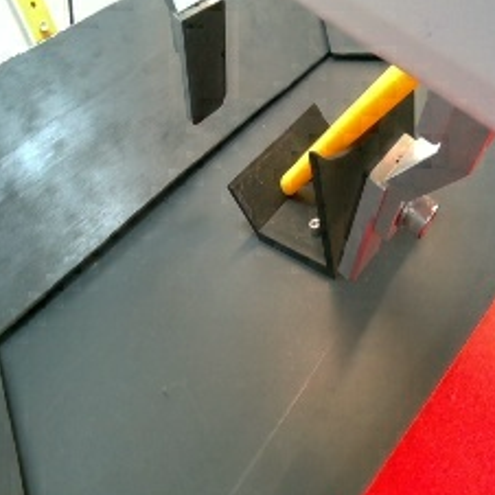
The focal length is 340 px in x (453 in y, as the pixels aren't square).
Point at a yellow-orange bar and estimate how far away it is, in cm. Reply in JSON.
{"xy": [393, 86], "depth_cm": 19.1}
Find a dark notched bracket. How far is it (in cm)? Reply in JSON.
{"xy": [334, 196], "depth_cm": 22.0}
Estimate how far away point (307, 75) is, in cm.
50.2
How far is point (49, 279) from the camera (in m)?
0.333
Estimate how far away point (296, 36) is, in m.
0.515
